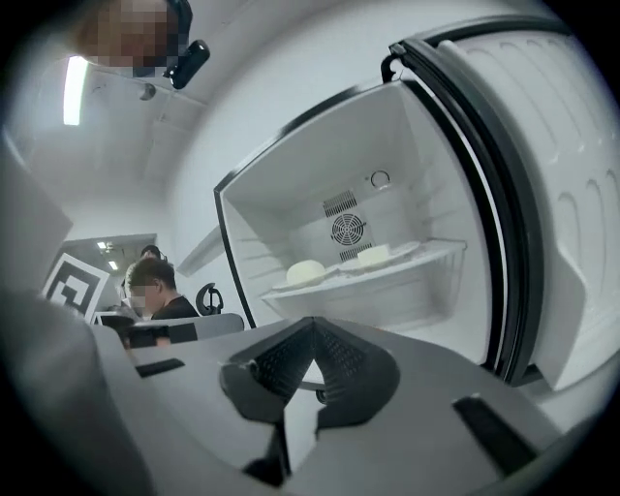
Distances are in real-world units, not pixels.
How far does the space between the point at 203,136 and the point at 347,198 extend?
5.506ft

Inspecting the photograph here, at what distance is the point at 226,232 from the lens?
27.2 cm

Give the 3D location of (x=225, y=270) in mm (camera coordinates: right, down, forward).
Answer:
(-838, 228, 1256)

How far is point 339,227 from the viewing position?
374mm

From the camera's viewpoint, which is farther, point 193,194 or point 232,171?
point 193,194

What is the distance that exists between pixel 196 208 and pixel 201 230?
0.791 feet

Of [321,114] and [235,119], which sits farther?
[235,119]

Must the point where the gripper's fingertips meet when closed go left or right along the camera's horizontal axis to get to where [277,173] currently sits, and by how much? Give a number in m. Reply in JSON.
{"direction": "left", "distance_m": 0.065}

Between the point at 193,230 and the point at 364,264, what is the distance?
1617 millimetres

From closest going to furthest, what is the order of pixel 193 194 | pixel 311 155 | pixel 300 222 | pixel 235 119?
pixel 311 155
pixel 300 222
pixel 235 119
pixel 193 194

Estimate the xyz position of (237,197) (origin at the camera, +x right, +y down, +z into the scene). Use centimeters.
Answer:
(-16.6, -10.8, 29.0)

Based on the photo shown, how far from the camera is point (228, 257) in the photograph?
0.898 feet

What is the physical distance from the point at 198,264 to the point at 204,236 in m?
0.749

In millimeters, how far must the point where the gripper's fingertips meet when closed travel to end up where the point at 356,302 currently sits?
323

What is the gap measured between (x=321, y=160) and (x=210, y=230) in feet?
3.763

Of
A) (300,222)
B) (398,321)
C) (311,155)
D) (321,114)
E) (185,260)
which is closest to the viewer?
(321,114)

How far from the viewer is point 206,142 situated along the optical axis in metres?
1.017

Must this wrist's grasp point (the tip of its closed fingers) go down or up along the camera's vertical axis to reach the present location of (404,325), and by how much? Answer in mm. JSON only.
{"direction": "down", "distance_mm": 124}

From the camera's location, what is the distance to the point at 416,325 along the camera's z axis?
259mm

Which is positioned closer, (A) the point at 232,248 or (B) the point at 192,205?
(A) the point at 232,248

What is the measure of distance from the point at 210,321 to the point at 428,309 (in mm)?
416

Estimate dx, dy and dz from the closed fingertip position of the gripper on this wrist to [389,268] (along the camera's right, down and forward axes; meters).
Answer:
(0.110, -0.023, 0.077)

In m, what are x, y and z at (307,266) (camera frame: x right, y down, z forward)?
(-0.013, 0.041, 0.293)

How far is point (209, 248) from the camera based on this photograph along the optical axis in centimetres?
135.2

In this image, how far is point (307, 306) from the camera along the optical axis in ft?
1.351

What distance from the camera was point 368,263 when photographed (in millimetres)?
222

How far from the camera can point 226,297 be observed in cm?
130.4
